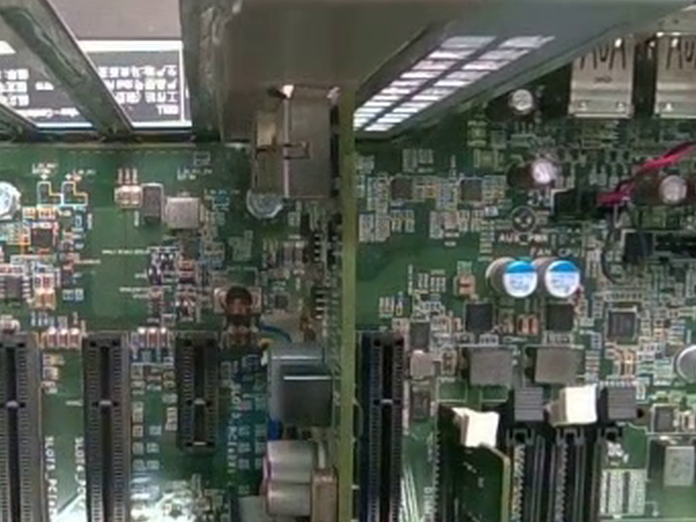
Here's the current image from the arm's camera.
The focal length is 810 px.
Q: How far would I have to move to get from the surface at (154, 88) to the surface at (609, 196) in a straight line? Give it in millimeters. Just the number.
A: 99
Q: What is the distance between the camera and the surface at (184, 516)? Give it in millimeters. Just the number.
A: 179
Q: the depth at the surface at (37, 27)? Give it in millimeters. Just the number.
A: 86
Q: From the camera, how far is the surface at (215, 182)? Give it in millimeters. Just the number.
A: 179
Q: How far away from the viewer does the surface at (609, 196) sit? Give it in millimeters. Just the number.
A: 174
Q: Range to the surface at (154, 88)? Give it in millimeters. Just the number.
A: 177
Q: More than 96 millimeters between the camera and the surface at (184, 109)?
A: Yes.
